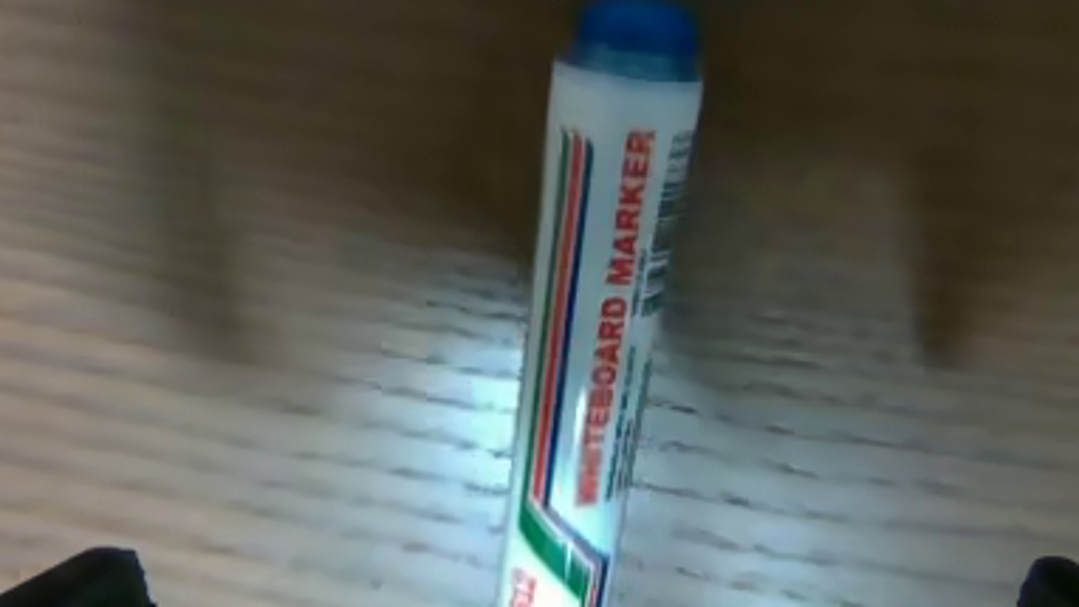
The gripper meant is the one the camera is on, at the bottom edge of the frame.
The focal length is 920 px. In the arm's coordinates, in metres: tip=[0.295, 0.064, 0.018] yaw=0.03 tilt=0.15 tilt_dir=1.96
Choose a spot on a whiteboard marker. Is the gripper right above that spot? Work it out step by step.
Whiteboard marker: at (586, 422)
Where the gripper would land: (570, 513)
Offset right in the image ≈ 0.001 m
Offset up in the image ≈ 0.013 m
Image right, in the arm's axes = (cos(yaw), sin(yaw)) = (cos(0.03), sin(0.03)) = (1.000, 0.030)
Image up, in the arm's axes = (-sin(yaw), cos(yaw)) = (-0.030, 1.000)
Move = offset right × image right + offset up × image up = 0.001 × (1.000, 0.030) + 0.013 × (-0.030, 1.000) = (0.001, 0.013) m
Goal = tip + move = (0.295, 0.064) + (0.001, 0.013) = (0.296, 0.077) m
Distance to move = √(0.001² + 0.013²) = 0.013 m
Lined up (within 0.02 m)? 0.013 < 0.02, so yes
